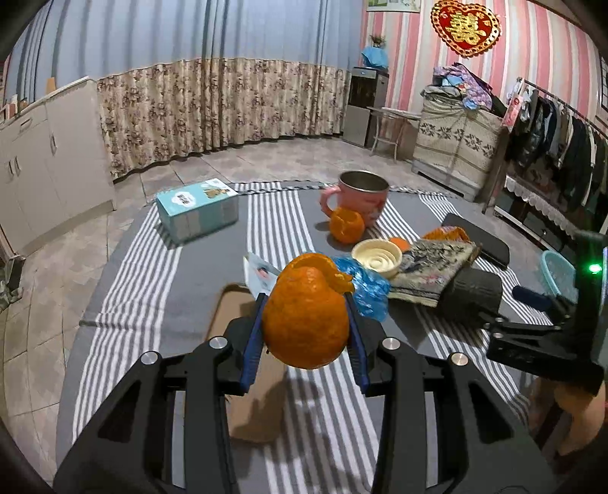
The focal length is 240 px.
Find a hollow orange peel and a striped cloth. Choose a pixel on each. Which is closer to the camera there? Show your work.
Hollow orange peel: pixel (306, 323), depth ≈ 8.6 cm
Striped cloth: pixel (151, 274), depth ≈ 23.3 cm
Depths: 8.6 < 23.3
Closer to the camera: hollow orange peel
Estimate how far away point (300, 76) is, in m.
2.161
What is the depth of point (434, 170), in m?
1.946
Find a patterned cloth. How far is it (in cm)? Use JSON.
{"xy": [429, 266], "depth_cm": 23.6}
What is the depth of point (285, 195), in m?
0.414
